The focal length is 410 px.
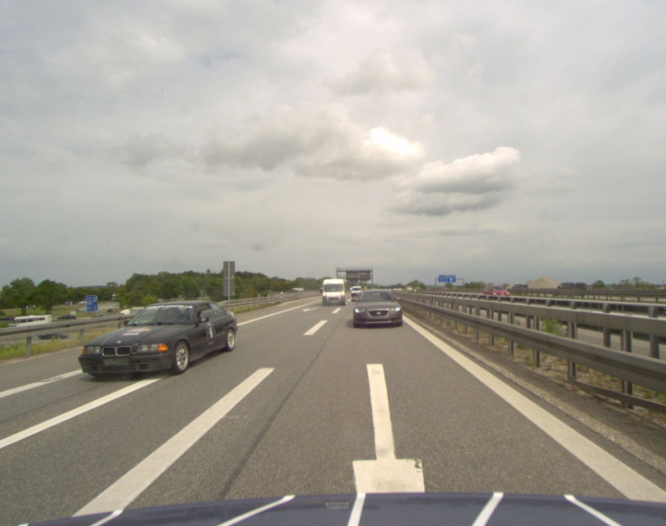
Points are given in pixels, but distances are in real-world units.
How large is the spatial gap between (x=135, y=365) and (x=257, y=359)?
310cm

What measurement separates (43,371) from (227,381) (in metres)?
4.75

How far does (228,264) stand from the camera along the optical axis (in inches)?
1189

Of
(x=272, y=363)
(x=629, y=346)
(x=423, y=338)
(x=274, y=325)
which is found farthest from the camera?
(x=274, y=325)

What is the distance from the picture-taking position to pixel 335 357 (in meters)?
9.56

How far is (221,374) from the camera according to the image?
26.7 ft

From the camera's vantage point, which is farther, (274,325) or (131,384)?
(274,325)

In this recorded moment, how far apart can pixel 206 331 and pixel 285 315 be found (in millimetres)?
16080

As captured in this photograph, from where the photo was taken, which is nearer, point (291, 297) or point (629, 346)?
point (629, 346)

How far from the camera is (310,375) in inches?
302

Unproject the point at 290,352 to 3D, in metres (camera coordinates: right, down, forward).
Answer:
(-1.08, 2.38, 10.57)

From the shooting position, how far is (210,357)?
33.8ft

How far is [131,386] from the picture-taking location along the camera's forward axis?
741 centimetres

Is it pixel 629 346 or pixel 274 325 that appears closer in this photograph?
pixel 629 346

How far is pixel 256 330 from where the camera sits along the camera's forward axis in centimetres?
1675

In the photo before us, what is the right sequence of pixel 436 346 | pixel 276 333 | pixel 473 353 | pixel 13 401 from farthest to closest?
pixel 276 333
pixel 436 346
pixel 473 353
pixel 13 401

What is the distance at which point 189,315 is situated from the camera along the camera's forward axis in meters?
9.29

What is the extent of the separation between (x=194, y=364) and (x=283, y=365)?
184cm

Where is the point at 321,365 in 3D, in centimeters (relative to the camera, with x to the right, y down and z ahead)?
(-23, 224, 872)

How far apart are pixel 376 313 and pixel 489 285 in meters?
31.6

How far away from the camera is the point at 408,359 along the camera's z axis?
8.99 metres

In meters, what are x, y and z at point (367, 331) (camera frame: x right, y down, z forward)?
(1.33, 2.61, 15.05)

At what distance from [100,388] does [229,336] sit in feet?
10.6
